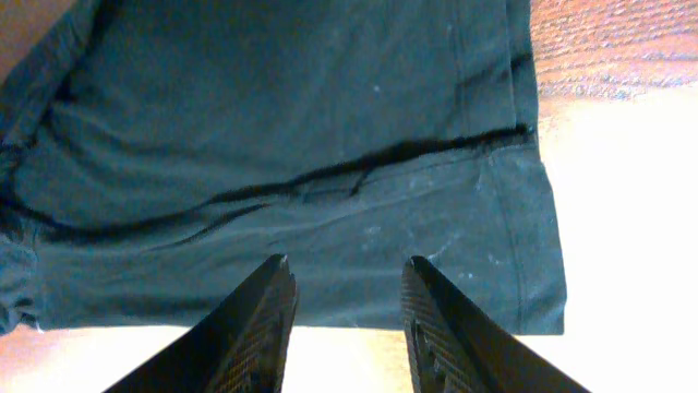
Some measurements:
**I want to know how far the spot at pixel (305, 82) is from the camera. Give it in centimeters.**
The spot at pixel (305, 82) sits about 20.1 centimeters away.

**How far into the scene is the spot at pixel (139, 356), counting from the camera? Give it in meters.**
Roughly 0.325 meters from the viewpoint.

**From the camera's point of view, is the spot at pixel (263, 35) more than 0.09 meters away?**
Yes.

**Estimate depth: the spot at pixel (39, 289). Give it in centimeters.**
Around 33.3 centimeters.

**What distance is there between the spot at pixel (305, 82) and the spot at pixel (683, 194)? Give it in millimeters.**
Around 197 millimeters.

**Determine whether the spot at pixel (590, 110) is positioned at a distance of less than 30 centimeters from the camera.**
Yes.

